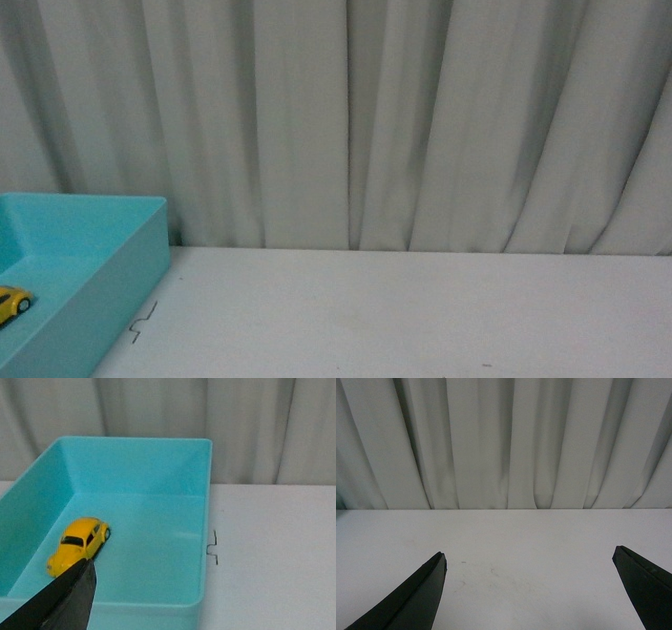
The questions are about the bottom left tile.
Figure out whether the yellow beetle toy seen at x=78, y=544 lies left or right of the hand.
Left
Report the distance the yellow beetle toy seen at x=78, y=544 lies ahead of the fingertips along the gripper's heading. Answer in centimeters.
25.0 cm
